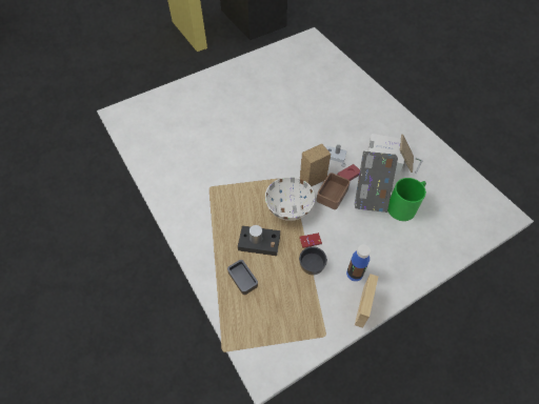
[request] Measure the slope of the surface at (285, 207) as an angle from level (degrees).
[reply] About 1°.
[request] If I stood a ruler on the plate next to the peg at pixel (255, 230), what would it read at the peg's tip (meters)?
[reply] About 0.04 m.
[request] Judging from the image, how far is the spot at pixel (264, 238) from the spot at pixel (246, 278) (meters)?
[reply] About 0.12 m.
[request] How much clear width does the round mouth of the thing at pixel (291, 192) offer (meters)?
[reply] About 0.13 m.
